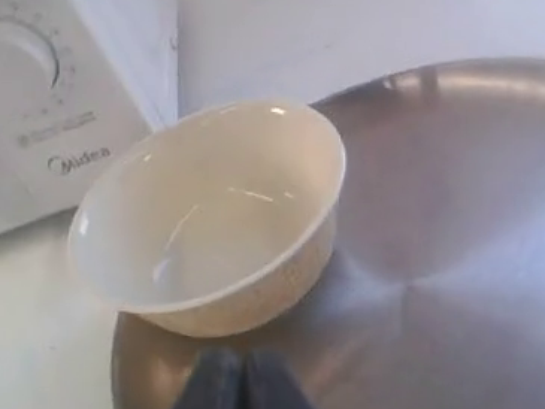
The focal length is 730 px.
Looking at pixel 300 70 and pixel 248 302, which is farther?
pixel 300 70

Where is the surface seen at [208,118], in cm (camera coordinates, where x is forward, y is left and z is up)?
(36.3, 3.2, 4.3)

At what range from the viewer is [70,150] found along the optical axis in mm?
391

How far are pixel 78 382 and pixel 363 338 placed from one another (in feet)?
0.437

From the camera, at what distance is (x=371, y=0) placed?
1.695 ft

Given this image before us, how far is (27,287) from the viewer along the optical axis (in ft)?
1.311

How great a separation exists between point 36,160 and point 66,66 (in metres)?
0.062

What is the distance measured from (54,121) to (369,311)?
189 millimetres

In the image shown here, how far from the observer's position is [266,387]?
103 mm

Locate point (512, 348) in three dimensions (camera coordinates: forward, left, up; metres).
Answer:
(0.272, -0.086, -0.052)

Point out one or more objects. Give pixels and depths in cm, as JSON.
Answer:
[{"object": "bowl", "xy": [211, 220], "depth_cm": 36.9}, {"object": "tray", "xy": [524, 305], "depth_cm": 28.4}]

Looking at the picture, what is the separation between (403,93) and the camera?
0.398 m

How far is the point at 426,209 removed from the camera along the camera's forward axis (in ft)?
1.104

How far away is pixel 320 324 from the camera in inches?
12.09

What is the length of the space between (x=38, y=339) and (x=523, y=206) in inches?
9.33

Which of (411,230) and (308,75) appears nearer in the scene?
(411,230)

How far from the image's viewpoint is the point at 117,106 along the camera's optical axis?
0.377m
